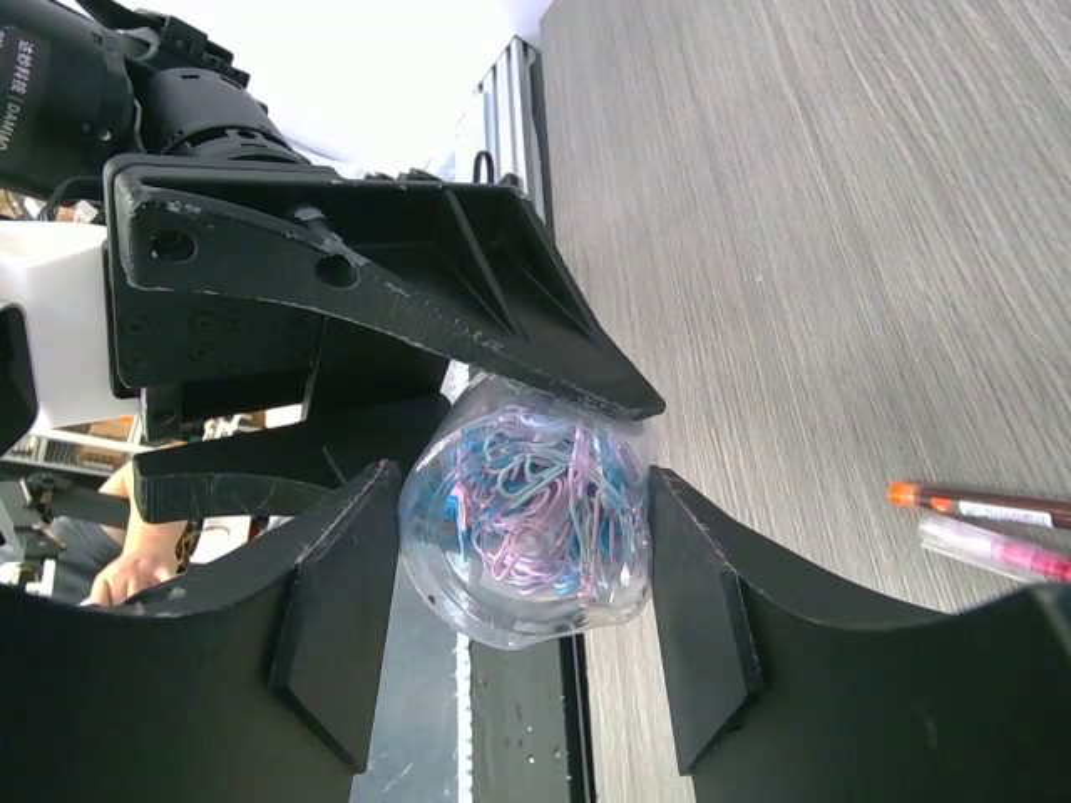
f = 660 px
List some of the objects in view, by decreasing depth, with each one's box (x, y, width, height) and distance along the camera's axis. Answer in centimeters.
1. pink marker: [919, 515, 152, 67], 23.6 cm
2. orange marker: [889, 482, 182, 47], 23.3 cm

